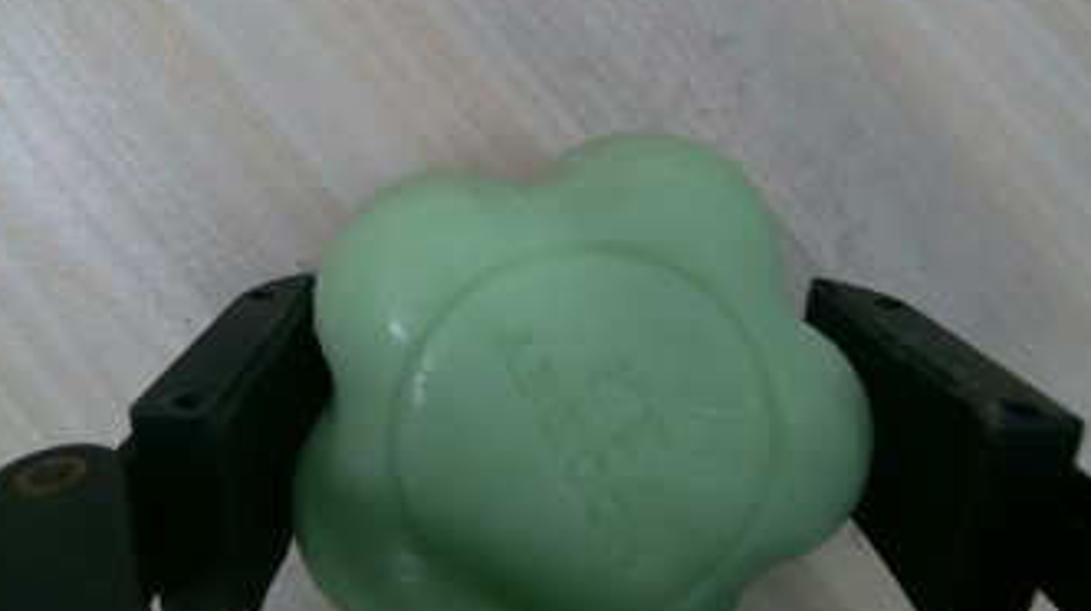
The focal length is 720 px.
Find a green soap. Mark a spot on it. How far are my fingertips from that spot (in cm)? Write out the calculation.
Where the fingertips would meet: at (548, 307), depth ≈ 11.2 cm
Green soap: at (586, 448), depth ≈ 7.2 cm
Forward = object depth − fingertip depth = 7.2 − 11.2 = -4.0 cm
Right of the fingertips ≈ 0.1 cm
Down from the fingertips ≈ 1.2 cm
Distance = √(forward² + right² + down²) = √((-4.0)² + 0.1² + 1.2²) = 4.2 cm
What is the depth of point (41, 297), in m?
0.105
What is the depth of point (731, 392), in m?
0.073
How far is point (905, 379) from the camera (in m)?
0.073
